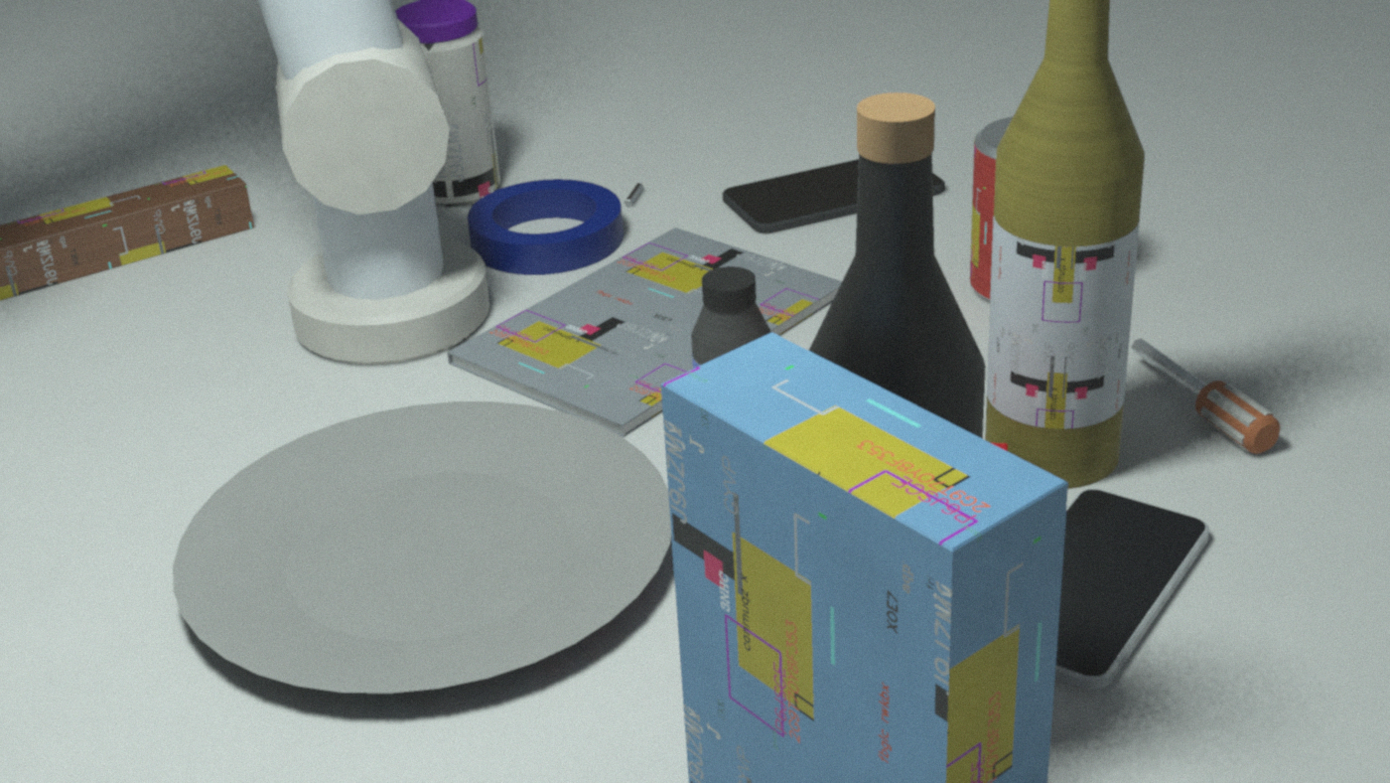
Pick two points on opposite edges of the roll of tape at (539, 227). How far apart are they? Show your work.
Actual size ≈ 10.9 cm
Edges: (470, 236), (622, 217)
Apparent size = √((622 - 470)² + (236 - 217)²) = 153 px
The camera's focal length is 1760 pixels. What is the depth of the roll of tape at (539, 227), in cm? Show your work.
Depth = focal length · actual size / apparent size = 1760 · 10.9 / 153 = 125.4 cm
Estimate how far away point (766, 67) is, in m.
1.572
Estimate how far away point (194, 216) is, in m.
1.300
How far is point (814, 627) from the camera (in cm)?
66.0
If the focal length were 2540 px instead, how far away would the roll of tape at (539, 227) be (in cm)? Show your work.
Depth = focal length · actual size / apparent size = 2540 · 10.9 / 153 = 181.0 cm
